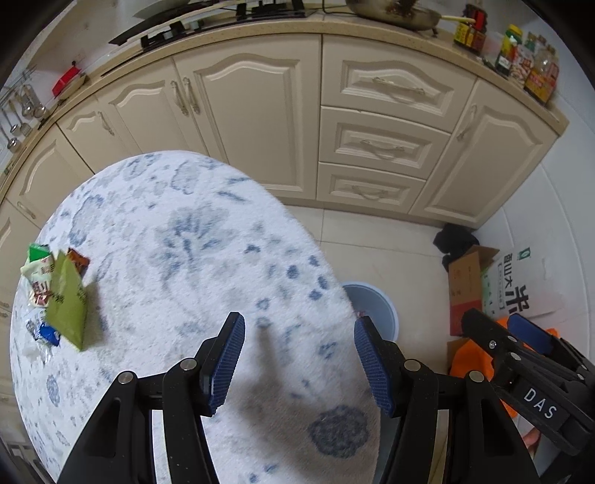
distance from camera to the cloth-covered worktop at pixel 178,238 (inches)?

6.8 in

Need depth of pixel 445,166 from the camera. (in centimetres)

61.5 cm

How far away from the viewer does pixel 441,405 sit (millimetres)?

61 mm

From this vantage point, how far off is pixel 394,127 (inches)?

21.3 in

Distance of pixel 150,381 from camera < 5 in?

yes

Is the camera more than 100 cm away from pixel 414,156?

no

